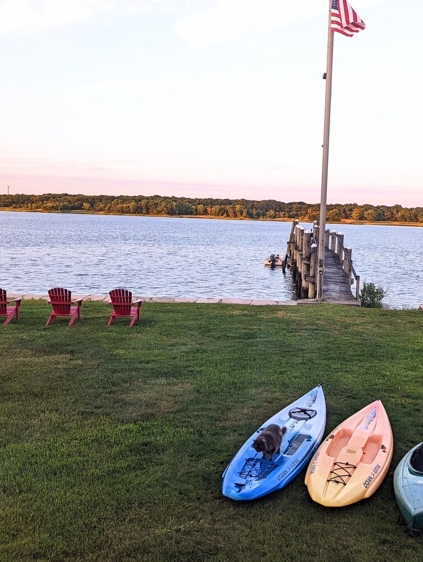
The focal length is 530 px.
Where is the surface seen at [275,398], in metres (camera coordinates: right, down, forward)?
(0.96, 1.72, 7.87)

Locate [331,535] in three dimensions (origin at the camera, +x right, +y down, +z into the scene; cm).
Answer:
(107, 225, 477)

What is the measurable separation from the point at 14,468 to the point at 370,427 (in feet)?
13.1

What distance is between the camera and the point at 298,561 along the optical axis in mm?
4471

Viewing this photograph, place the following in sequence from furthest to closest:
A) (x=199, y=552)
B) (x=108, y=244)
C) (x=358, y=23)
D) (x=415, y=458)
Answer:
(x=108, y=244) → (x=358, y=23) → (x=415, y=458) → (x=199, y=552)

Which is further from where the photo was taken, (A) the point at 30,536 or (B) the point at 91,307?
(B) the point at 91,307

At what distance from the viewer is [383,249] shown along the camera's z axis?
7171 cm

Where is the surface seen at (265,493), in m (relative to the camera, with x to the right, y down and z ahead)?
(0.54, 2.09, 5.36)

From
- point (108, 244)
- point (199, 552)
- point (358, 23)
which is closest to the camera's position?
point (199, 552)

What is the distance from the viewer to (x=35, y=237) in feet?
226

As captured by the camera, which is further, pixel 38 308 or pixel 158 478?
pixel 38 308

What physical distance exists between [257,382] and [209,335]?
308 centimetres

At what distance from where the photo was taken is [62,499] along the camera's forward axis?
538cm

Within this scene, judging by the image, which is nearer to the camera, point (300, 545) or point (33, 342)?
point (300, 545)

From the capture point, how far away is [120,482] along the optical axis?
5.66 m

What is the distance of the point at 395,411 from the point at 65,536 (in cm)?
455

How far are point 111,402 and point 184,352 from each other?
2.68 m

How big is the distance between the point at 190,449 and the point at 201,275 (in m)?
27.3

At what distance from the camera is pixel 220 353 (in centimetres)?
1020

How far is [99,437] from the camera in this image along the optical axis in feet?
21.9

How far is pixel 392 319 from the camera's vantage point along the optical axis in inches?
522

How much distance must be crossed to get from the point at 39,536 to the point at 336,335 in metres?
8.04

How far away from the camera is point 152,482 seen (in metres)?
5.64
